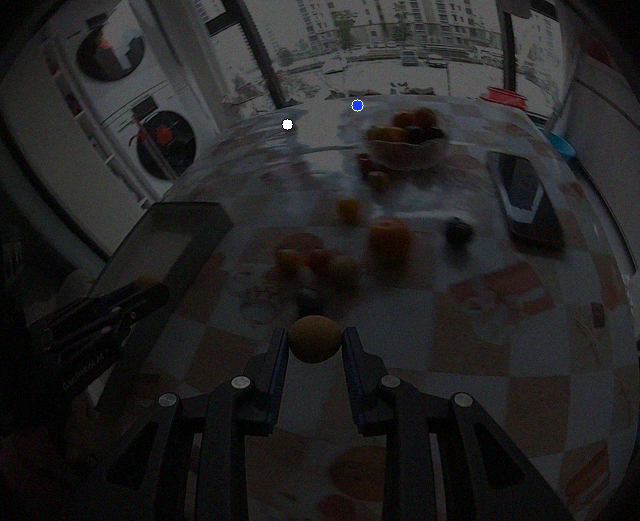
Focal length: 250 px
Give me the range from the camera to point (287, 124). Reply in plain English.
Close to 46.4 centimeters.
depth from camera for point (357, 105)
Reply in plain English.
43.7 centimeters, roughly.
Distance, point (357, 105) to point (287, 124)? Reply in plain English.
I get 15.7 centimeters.
